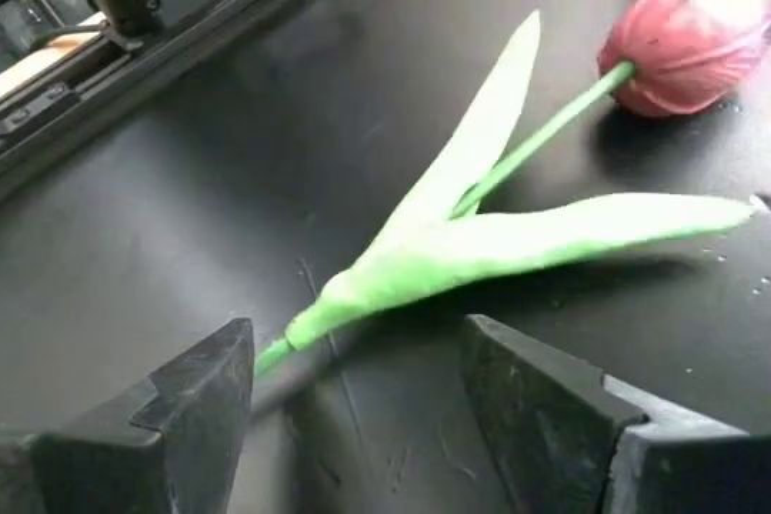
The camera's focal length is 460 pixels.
1. Is it wrong to say that the red tulip seen at column 691, row 42 sits right of the leaf seen at column 473, row 150 from the camera's point of view?
no
2. In a mirror-image copy of this picture, where would the red tulip seen at column 691, row 42 be relative to the leaf seen at column 473, row 150: left or right?
left
3. To push the green stem seen at column 616, row 77 off the farther of the photo's left and right edges, which side of it do I poke, left or right?
right
